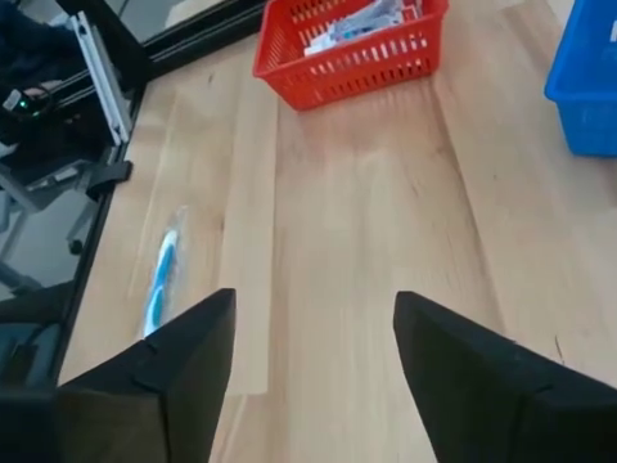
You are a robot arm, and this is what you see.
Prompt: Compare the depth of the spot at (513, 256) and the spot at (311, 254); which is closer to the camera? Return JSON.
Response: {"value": "spot at (513, 256)"}

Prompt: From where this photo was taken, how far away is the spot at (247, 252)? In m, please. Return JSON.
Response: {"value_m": 0.315}

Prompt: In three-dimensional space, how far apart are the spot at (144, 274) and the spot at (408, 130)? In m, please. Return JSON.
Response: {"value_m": 0.244}

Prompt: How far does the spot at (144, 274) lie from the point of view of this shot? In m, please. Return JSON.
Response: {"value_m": 0.349}

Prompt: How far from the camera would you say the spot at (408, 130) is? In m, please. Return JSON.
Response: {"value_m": 0.315}

